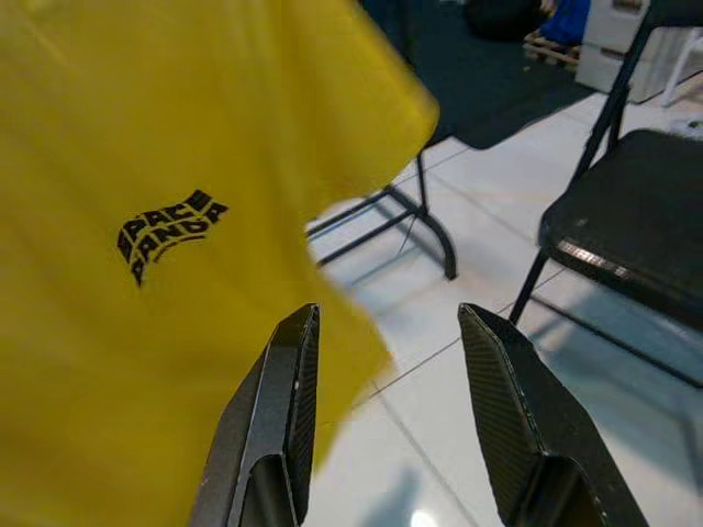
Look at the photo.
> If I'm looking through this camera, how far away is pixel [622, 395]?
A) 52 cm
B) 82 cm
B)
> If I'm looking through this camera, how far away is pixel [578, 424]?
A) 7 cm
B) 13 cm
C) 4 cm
A)
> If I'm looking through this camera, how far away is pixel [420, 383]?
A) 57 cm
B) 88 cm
B)
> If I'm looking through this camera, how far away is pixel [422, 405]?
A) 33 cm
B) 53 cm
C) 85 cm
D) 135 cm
C)
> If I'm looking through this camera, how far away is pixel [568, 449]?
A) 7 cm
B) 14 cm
A)
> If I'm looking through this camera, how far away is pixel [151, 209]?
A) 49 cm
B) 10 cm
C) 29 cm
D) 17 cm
C)
